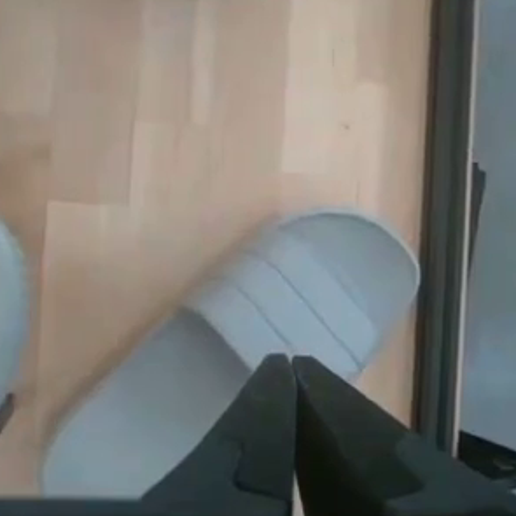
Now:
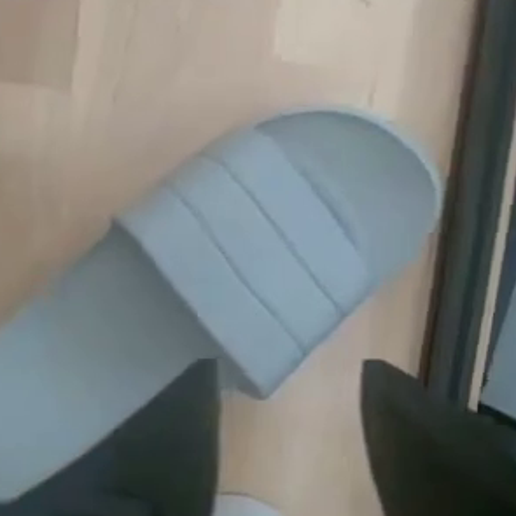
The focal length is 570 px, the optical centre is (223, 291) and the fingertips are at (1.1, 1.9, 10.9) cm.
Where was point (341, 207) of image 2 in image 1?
[349, 286]
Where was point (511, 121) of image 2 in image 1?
[463, 209]
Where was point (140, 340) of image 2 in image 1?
[205, 398]
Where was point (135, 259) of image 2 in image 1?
[200, 334]
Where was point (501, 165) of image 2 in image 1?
[459, 244]
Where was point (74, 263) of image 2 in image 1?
[148, 341]
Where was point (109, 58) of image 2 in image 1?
[157, 178]
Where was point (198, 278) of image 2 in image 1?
[257, 348]
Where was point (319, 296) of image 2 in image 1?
[346, 356]
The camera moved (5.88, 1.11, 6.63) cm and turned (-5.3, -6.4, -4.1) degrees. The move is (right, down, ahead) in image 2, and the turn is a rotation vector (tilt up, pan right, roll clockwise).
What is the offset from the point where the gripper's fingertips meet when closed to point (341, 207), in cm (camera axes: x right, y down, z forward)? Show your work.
In image 1: (349, 286)
Lens distortion: small
Without the rotation = (349, 286) rotated by (5.3, 6.4, 4.1) degrees = (420, 244)
Parallax in x = 420 - 341 = 79 px
Pixels from centre = 420 - 223 = 197 px
Depth = (focal length * move right - pixels from centre * move ahead) / parallax = (570 * 5.88 - 197 * 6.63) / 79 = (3351.6 - 1306.11) / 79 = 2045.49 / 79 = 25.9 cm
Right of the camera = (x - centre x) * depth / focal length = (341 - 223) * 25.9 / 570 = 5.4 cm
Down from the camera = (y - centre y) * depth / focal length = (207 - 291) * 25.9 / 570 = -3.8 cm
From the fingertips = (right, down, depth) - fingertips = (5.4, -3.8, 25.9) - (1.1, 1.9, 10.9) = (4.3, -5.7, 15.0) cm
Between the fingers? no
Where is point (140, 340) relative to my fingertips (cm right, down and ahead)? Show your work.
In image 1: (205, 398)
Lens distortion: small
Without the rotation = (205, 398) rotated by (5.3, 6.4, 4.1) degrees = (263, 345)
Parallax in x = 263 - 140 = 123 px
Pixels from centre = 263 - 223 = 40 px
Depth = (focal length * move right - pixels from centre * move ahead) / parallax = (570 * 5.88 - 40 * 6.63) / 123 = (3351.6 - 265.2) / 123 = 3086.4 / 123 = 25.1 cm
Right of the camera = (x - centre x) * depth / focal length = (140 - 223) * 25.1 / 570 = -3.7 cm
Down from the camera = (y - centre y) * depth / focal length = (340 - 291) * 25.1 / 570 = 2.2 cm
From the fingertips = (right, down, depth) - fingertips = (-3.7, 2.2, 25.1) - (1.1, 1.9, 10.9) = (-4.8, 0.3, 14.2) cm
Between the fingers? no
